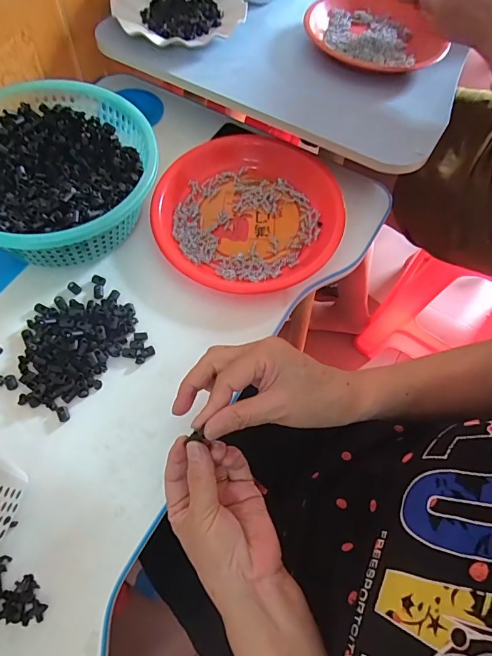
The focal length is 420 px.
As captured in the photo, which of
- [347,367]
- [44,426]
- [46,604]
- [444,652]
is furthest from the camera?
[347,367]

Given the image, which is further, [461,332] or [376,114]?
[461,332]

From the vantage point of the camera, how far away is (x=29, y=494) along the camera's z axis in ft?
1.25

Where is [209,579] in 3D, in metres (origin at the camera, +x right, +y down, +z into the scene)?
(-0.025, 0.176, 0.286)

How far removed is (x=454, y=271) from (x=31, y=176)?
788 millimetres

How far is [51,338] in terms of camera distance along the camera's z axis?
443 millimetres

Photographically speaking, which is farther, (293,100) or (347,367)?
(347,367)

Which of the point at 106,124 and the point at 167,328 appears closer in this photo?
the point at 167,328

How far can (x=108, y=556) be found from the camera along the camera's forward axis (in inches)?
14.44

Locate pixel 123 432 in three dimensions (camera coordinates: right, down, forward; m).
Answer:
(-0.123, 0.105, 0.416)

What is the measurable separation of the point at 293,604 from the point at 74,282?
39.7 cm

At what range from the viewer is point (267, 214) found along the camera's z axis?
0.55 m

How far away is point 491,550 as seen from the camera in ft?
0.70

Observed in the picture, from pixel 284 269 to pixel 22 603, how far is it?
42.0cm

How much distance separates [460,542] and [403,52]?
2.167ft

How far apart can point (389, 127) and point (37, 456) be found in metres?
0.56

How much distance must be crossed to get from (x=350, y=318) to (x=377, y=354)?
0.12 m

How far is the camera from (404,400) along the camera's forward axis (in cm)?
33.9

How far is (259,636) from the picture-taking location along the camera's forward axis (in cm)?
27.7

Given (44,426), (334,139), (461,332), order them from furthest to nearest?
(461,332) → (334,139) → (44,426)

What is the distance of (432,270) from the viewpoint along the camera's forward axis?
36.69 inches

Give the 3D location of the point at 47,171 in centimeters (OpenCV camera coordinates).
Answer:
(-24.8, -19.5, 52.7)

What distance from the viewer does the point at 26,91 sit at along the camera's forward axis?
1.729 feet
